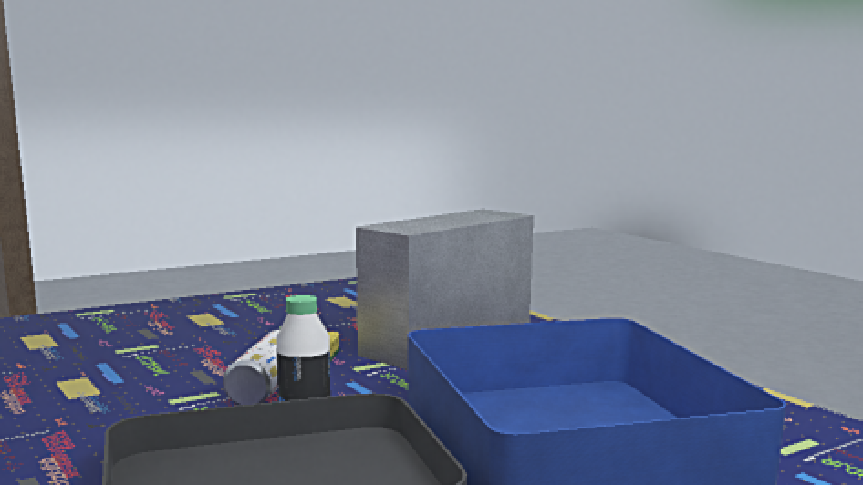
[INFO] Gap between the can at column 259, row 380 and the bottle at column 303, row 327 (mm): 28 mm
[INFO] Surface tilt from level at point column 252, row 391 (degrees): 89 deg
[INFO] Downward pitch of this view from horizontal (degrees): 10 deg
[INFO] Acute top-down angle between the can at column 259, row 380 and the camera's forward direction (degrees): 8 deg
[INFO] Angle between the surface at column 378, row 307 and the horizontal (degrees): 90 deg
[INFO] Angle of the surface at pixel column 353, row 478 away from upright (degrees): 90 deg
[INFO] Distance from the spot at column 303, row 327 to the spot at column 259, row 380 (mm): 104 mm
